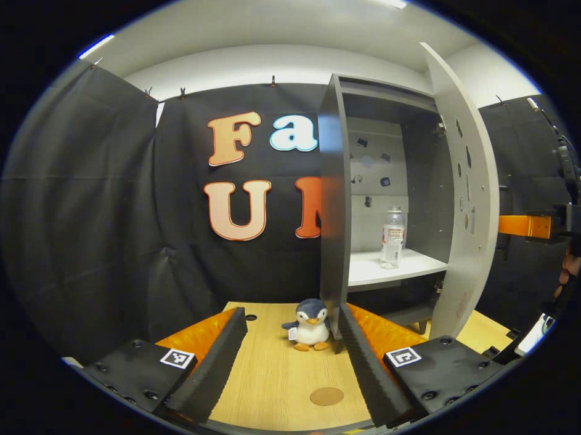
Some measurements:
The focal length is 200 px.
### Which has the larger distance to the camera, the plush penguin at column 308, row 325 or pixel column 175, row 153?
pixel column 175, row 153

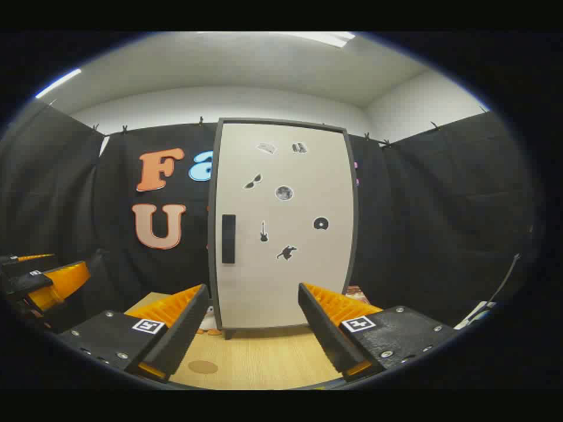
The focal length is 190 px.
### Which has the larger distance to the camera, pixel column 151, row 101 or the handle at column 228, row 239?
pixel column 151, row 101

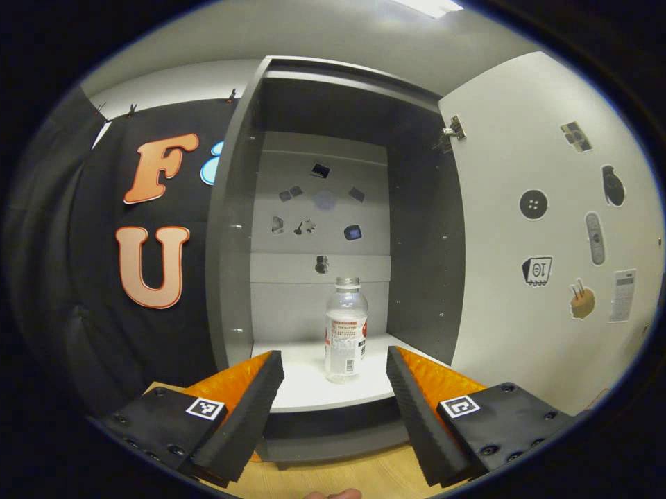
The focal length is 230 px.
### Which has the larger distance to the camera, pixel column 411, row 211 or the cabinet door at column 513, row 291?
pixel column 411, row 211

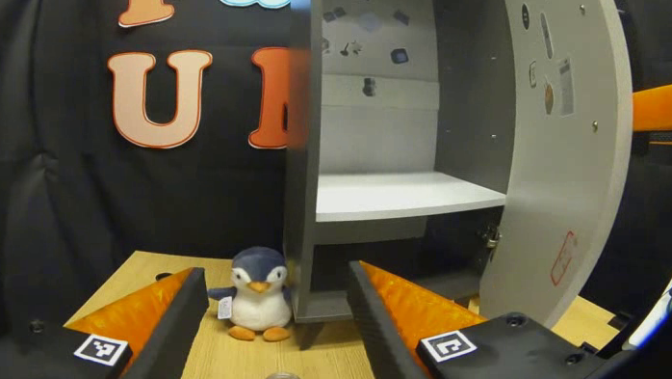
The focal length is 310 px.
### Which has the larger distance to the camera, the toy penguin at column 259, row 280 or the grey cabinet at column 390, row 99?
grey cabinet

